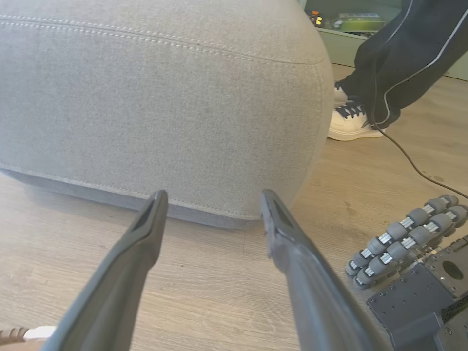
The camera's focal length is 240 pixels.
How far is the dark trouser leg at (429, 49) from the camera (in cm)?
60.6
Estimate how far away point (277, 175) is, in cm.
30.5
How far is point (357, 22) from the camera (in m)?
1.295
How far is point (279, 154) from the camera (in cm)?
28.5
